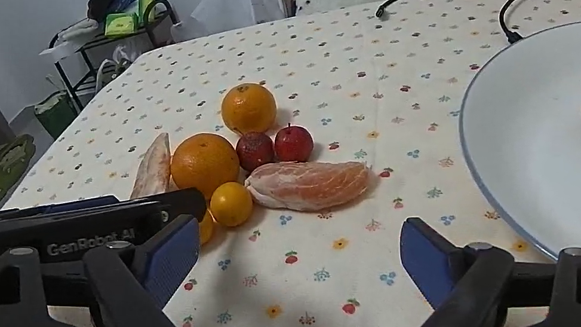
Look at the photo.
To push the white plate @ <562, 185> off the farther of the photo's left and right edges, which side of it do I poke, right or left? right
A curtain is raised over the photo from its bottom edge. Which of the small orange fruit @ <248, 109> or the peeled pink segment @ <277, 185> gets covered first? the peeled pink segment
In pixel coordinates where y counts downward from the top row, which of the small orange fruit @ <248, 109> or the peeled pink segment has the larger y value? the peeled pink segment
